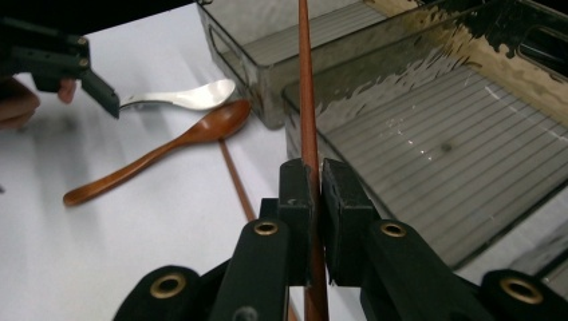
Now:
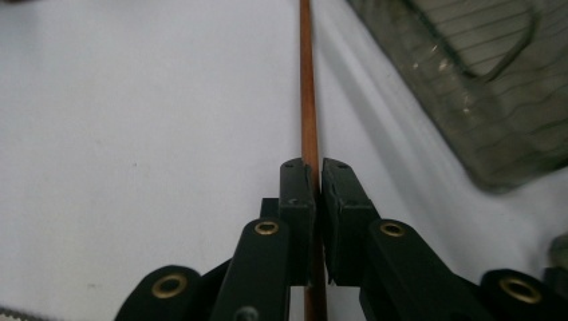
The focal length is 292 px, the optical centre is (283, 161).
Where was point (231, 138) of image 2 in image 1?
hidden
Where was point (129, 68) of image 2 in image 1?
[166, 246]
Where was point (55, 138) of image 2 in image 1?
hidden
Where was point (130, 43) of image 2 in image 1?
[163, 226]
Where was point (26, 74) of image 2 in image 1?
[99, 262]
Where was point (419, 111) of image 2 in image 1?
hidden
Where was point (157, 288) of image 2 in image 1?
on the gripper
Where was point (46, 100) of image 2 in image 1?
[115, 280]
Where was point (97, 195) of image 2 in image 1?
out of view
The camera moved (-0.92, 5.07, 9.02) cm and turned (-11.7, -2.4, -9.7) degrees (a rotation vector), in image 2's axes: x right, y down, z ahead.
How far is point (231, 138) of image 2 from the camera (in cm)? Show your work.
Same point in image 1: hidden, so can't triangulate
Depth by eye ≈ 12.9 cm
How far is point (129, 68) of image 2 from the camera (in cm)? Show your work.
Same point in image 1: (166, 246)
Lens distortion: small
Without the rotation = (166, 246) rotated by (11.7, 2.4, 9.7) degrees = (176, 165)
Disparity in y = 165 - 68 = 97 px
Pixels from centre = 165 - 161 = 4 px
Depth = (focal length · move down - pixels from centre · move ahead) / disparity = (292 · 5.07 - 4 · 9.02) / 97 = (1480.44 - 36.08) / 97 = 1444.36 / 97 = 14.9 cm
